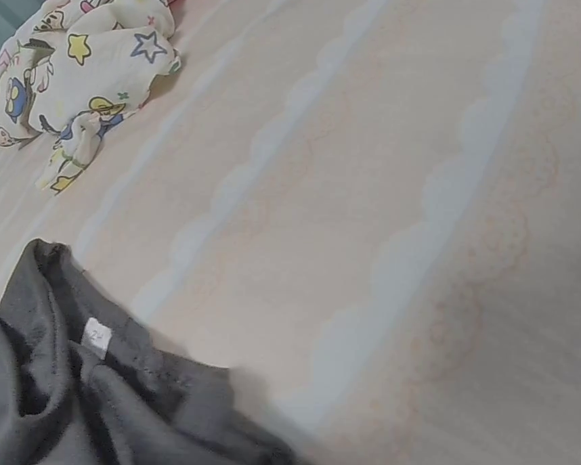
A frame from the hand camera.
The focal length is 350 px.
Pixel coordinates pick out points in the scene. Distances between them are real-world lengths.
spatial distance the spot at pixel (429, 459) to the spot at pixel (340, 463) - 0.02m
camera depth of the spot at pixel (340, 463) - 0.08m
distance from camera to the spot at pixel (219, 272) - 0.13m
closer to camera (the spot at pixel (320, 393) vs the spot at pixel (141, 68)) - The spot at pixel (320, 393)
